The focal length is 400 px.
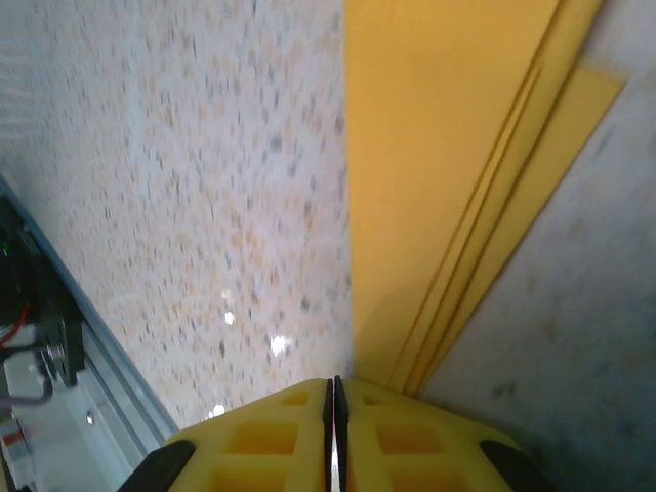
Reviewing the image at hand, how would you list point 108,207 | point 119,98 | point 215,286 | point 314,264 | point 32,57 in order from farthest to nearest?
point 32,57, point 108,207, point 119,98, point 215,286, point 314,264

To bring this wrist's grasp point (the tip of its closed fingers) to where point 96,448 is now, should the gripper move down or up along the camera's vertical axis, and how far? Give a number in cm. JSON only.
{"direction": "down", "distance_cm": 10.7}

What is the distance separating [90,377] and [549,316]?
0.951ft

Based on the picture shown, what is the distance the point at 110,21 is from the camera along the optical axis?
14.6 cm

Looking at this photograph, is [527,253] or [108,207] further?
[108,207]

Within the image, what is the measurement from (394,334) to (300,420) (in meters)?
0.024

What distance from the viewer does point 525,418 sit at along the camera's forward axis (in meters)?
0.066

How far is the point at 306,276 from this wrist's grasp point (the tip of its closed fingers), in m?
0.029

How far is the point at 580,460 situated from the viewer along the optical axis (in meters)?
0.061

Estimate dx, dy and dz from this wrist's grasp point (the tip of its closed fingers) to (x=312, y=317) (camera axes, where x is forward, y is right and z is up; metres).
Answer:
(0.006, -0.006, 0.018)

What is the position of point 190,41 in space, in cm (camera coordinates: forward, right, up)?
(11.3, -4.0, 5.9)

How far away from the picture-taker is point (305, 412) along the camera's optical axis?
7.2 cm

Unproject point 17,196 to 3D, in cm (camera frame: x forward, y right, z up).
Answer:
(32.9, -25.8, 4.5)

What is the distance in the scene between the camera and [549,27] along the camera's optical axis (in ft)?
0.171

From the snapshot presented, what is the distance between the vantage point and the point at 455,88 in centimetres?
6.1

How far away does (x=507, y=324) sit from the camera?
0.065m

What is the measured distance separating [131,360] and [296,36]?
0.180 m

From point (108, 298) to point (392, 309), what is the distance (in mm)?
184

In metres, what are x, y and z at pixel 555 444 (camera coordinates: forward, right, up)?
(0.064, 0.036, -0.031)

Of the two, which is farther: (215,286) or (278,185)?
(215,286)

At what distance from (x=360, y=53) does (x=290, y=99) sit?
23 millimetres

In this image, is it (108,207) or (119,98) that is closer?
(119,98)

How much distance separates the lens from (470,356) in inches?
2.80

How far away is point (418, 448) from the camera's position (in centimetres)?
7.0

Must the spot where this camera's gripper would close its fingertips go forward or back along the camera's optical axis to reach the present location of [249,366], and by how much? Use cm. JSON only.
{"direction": "forward", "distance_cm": 3.0}

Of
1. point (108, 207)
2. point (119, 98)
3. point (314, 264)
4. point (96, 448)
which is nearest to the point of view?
point (314, 264)

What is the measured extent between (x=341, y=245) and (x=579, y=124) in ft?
0.160
